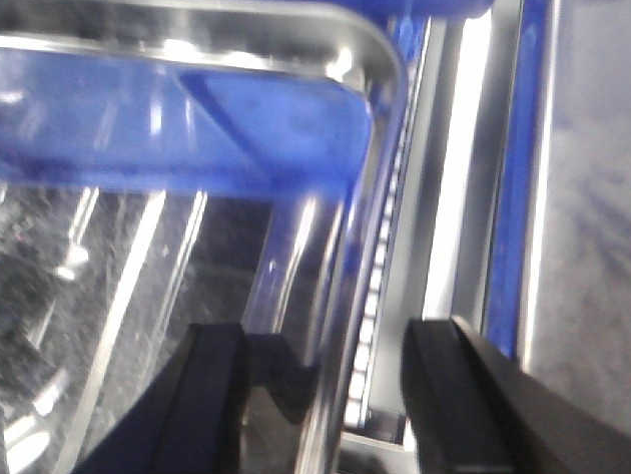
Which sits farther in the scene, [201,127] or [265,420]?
[201,127]

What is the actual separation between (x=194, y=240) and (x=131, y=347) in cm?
5.9

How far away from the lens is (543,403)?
8.1cm

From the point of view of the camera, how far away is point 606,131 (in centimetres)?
18.9

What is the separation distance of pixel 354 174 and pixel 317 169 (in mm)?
19

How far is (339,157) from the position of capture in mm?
206

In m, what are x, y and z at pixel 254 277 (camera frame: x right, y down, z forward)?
(-0.029, 0.020, 0.242)

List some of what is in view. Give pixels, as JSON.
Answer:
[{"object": "roller track", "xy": [382, 257]}]

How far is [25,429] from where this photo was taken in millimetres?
230

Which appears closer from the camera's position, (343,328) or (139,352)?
(343,328)

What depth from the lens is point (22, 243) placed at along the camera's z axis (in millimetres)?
253

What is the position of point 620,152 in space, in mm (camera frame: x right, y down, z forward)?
(115, -32, 186)

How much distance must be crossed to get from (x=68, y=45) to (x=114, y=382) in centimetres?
15.1

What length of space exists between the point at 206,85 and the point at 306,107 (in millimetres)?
35

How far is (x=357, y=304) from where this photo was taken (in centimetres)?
14.0

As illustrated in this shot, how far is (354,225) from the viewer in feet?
0.48

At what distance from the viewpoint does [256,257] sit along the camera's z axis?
0.24 metres
